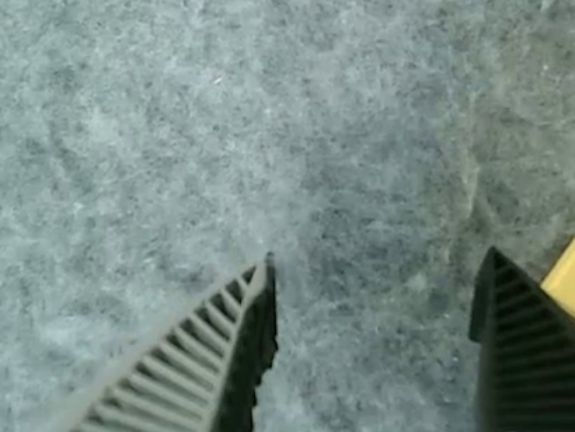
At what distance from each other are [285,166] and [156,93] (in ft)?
0.128

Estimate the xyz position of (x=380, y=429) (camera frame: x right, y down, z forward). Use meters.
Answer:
(0.022, 0.051, 0.152)

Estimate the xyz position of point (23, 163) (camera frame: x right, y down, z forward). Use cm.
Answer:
(-7.0, -1.4, 17.5)

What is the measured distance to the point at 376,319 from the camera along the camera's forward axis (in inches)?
6.01

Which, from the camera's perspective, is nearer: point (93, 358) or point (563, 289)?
point (563, 289)

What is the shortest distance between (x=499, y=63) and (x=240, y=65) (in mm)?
64

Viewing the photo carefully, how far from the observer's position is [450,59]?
0.471ft

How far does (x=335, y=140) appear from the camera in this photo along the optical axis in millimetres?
149

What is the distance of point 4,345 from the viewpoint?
0.576ft

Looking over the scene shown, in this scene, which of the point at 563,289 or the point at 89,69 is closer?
the point at 563,289

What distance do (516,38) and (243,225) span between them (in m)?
0.080

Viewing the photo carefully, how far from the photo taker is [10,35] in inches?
6.93

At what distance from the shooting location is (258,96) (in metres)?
0.160

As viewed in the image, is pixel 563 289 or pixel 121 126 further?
pixel 121 126

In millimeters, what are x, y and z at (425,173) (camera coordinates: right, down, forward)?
(32, -10, 145)

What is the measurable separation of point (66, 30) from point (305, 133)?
0.072 m

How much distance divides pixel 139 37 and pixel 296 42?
1.72 inches

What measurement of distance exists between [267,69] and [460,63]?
48 mm

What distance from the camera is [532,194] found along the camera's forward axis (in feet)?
0.460

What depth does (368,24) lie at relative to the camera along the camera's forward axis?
0.484 feet

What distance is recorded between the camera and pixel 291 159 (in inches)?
6.24
